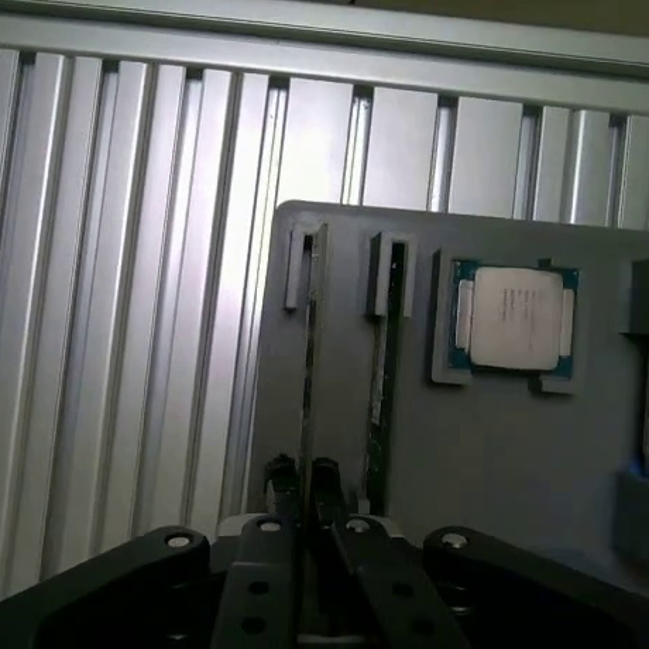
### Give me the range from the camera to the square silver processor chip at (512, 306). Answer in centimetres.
23.1 cm

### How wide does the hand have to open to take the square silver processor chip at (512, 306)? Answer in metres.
0.045 m

